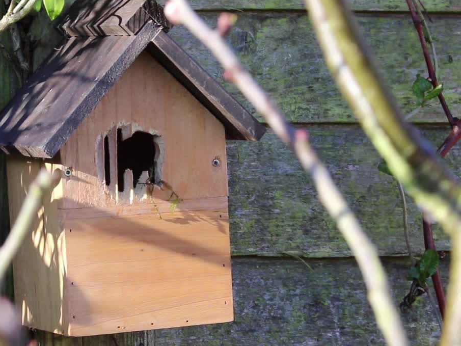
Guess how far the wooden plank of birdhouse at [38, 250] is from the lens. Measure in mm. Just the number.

993

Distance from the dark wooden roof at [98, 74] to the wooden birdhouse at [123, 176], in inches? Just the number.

4.6

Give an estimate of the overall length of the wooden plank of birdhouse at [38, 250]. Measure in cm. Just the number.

14.6

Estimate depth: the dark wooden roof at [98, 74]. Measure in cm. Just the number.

94.0

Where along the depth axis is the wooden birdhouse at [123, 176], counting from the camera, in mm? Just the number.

1018

